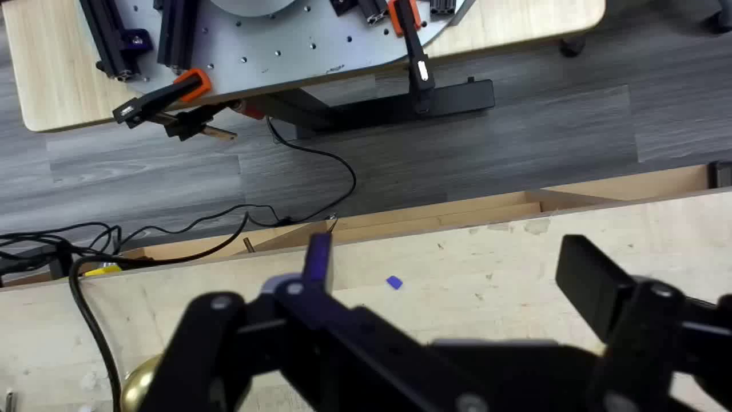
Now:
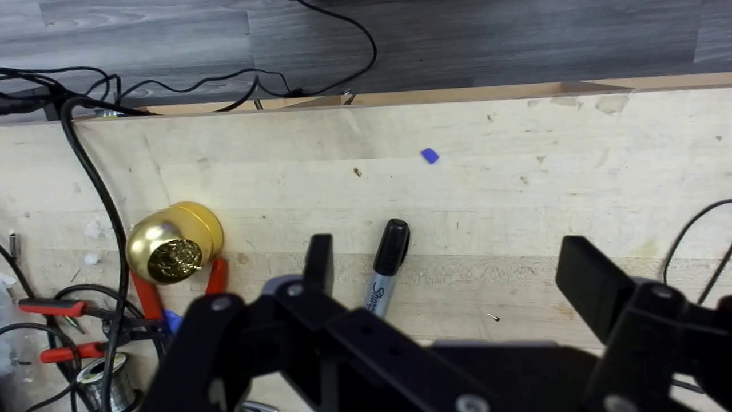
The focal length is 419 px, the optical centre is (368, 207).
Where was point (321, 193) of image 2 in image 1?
hidden
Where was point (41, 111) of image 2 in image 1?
[46, 267]
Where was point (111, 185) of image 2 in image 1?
[109, 335]
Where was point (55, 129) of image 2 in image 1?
[62, 288]
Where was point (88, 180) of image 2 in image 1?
[88, 331]
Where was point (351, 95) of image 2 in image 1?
[336, 219]
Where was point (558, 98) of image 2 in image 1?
[492, 225]
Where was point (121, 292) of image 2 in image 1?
out of view
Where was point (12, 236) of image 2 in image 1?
[10, 394]
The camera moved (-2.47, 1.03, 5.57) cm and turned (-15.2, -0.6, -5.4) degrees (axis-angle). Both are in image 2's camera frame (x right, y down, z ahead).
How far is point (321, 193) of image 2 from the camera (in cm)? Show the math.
In image 1: hidden, so can't triangulate
Depth ≈ 38.7 cm
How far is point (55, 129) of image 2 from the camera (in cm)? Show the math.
In image 1: (62, 288)
Lens distortion: small
Without the rotation = (62, 288) rotated by (15.2, 0.6, 5.4) degrees = (70, 147)
Shift in y = 147 - 129 = 18 px
Pixels from centre = 147 - 207 = -60 px
Depth = (focal length × move down - pixels from centre × move ahead) / shift = (419 × 1.03 - (-60) × 5.57) / 18 = (431.57 - (-334.2)) / 18 = 765.77 / 18 = 42.5 cm
